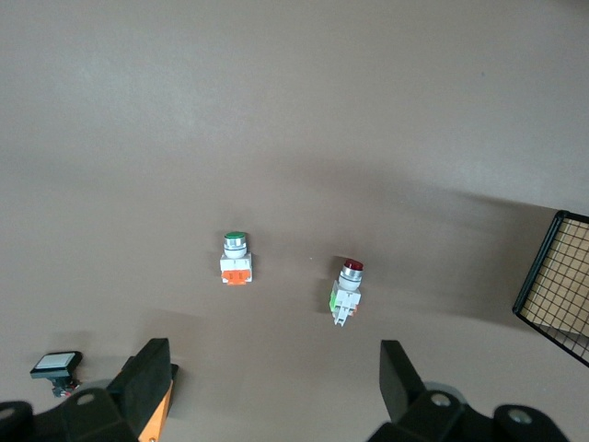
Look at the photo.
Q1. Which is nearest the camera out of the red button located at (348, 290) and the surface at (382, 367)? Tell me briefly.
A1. Going with the surface at (382, 367).

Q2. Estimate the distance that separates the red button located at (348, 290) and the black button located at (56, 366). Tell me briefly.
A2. Close to 40.0 cm.

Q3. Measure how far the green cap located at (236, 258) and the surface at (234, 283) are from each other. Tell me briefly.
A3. About 3.3 cm, straight-line.

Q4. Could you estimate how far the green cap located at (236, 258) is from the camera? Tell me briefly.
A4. It's about 44.6 cm away.

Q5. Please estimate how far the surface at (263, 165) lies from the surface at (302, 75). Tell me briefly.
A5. Looks like 11.7 cm.

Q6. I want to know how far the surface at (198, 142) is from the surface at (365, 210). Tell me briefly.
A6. Roughly 22.9 cm.

